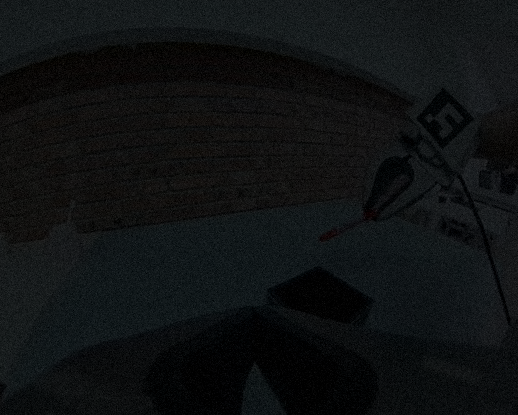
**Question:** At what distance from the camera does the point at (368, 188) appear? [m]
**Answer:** ~0.263 m

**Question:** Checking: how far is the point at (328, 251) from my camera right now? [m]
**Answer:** ~0.503 m

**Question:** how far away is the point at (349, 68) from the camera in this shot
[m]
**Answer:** ~0.728 m

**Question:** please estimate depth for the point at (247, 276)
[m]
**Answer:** ~0.408 m

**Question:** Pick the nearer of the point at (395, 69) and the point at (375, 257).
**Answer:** the point at (375, 257)

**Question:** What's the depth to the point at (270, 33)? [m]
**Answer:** ~0.530 m

